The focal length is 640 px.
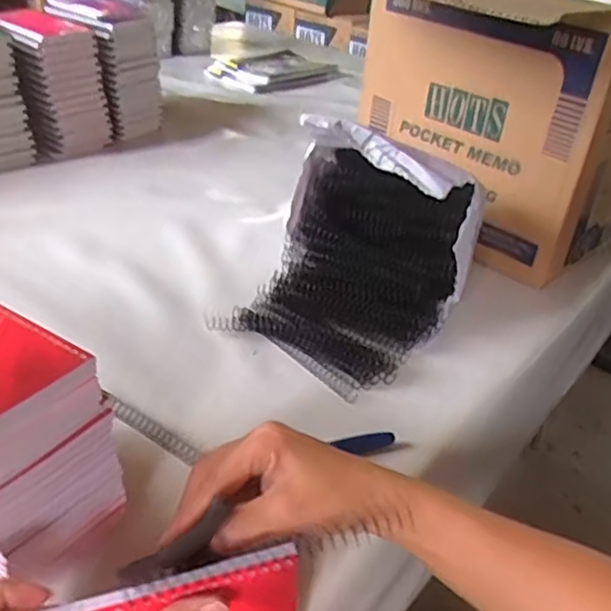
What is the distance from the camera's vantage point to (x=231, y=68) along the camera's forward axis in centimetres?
121.3

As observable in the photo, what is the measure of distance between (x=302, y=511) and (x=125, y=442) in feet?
0.63

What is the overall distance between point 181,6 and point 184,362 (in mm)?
989

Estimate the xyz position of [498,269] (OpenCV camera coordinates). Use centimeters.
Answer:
(22.1, -4.1, 72.6)

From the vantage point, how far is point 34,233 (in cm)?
71.3

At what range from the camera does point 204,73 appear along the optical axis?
1.25 metres

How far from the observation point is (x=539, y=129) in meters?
0.63

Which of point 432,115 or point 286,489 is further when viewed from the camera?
point 432,115

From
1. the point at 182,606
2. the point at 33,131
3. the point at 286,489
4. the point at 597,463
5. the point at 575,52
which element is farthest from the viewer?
the point at 597,463

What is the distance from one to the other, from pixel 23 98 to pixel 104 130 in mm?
116

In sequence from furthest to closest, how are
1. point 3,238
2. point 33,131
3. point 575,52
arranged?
point 33,131
point 3,238
point 575,52

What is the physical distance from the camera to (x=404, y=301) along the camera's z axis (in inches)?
23.68

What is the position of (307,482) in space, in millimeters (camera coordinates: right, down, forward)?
(1, 96, 346)

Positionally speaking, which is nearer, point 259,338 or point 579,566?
point 579,566

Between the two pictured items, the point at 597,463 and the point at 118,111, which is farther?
the point at 597,463

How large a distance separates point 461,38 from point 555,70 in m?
0.11

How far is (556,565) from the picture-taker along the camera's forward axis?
35.1 cm

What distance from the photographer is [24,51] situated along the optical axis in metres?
0.81

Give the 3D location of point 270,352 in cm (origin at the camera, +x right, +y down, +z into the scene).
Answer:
(-3.1, 4.3, 57.6)

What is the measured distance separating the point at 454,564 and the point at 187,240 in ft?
1.62

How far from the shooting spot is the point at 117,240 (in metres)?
0.72

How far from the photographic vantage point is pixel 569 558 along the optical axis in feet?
1.17

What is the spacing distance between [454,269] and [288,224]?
0.17 m
